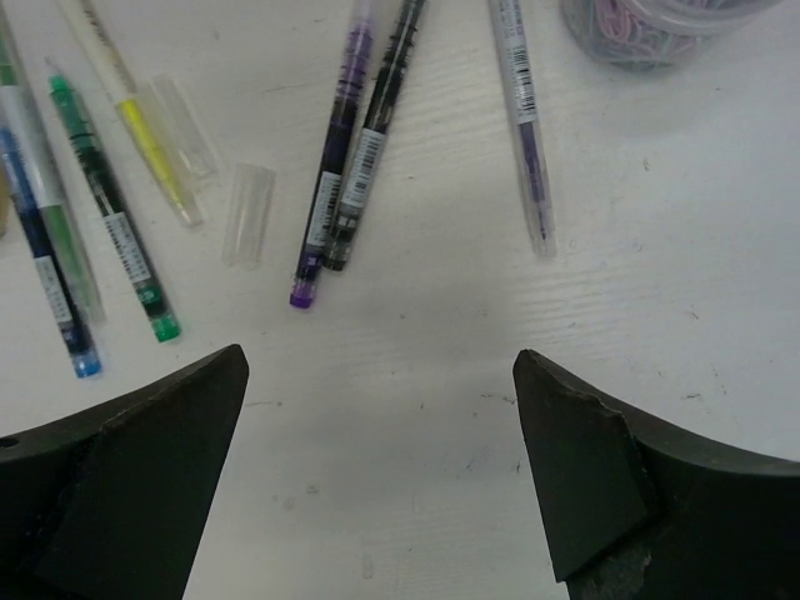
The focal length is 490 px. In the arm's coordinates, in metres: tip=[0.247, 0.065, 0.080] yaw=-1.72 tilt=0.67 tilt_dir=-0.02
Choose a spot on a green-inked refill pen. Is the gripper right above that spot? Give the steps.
Green-inked refill pen: pixel (73, 113)
Spot straight below the gripper: (401, 312)
Offset right in the picture ≈ -0.136 m
Offset up in the picture ≈ 0.083 m
Picture right, in the arm's axes = (cos(yaw), sin(yaw)) = (cos(-1.72), sin(-1.72)) = (-0.149, -0.989)
Picture up, in the arm's axes = (-sin(yaw), cos(yaw)) = (0.989, -0.149)
Move = offset right × picture right + offset up × picture up = -0.136 × (-0.149, -0.989) + 0.083 × (0.989, -0.149) = (0.102, 0.122) m
Goal = tip + move = (0.247, 0.065) + (0.102, 0.122) = (0.349, 0.187) m
Distance to move = √(0.102² + 0.122²) = 0.159 m
Lined up (within 0.02 m)? 0.159 ≥ 0.02, so no
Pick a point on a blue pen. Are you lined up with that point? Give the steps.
Blue pen: pixel (76, 336)
Spot straight below the gripper: (401, 312)
Offset right in the picture ≈ -0.150 m
Offset up in the picture ≈ -0.014 m
Picture right, in the arm's axes = (cos(yaw), sin(yaw)) = (cos(-1.72), sin(-1.72)) = (-0.149, -0.989)
Picture up, in the arm's axes = (-sin(yaw), cos(yaw)) = (0.989, -0.149)
Move = offset right × picture right + offset up × picture up = -0.150 × (-0.149, -0.989) + (-0.014) × (0.989, -0.149) = (0.009, 0.150) m
Goal = tip + move = (0.247, 0.065) + (0.009, 0.150) = (0.256, 0.215) m
Distance to move = √(0.009² + 0.150²) = 0.150 m
Lined up (within 0.02 m)? 0.150 ≥ 0.02, so no
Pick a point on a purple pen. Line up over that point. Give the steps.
Purple pen: pixel (363, 25)
Spot straight below the gripper: (401, 312)
Offset right in the picture ≈ -0.014 m
Offset up in the picture ≈ 0.112 m
Picture right, in the arm's axes = (cos(yaw), sin(yaw)) = (cos(-1.72), sin(-1.72)) = (-0.149, -0.989)
Picture up, in the arm's axes = (-sin(yaw), cos(yaw)) = (0.989, -0.149)
Move = offset right × picture right + offset up × picture up = -0.014 × (-0.149, -0.989) + 0.112 × (0.989, -0.149) = (0.113, -0.003) m
Goal = tip + move = (0.247, 0.065) + (0.113, -0.003) = (0.360, 0.062) m
Distance to move = √(0.113² + (-0.003)²) = 0.113 m
Lined up to begin with (within 0.02 m)? 0.113 ≥ 0.02, so no
